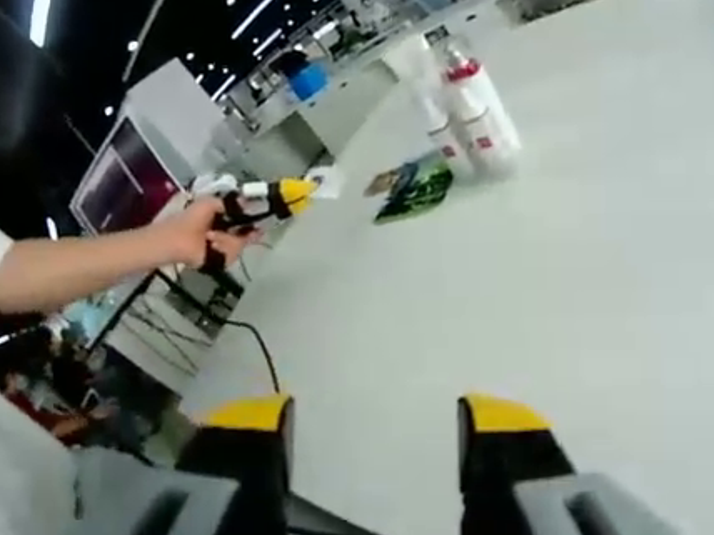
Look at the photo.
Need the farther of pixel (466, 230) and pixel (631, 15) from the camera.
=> Pixel (631, 15).
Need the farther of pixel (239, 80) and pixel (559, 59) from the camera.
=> Pixel (239, 80).
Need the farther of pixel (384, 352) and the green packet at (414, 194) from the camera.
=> The green packet at (414, 194).
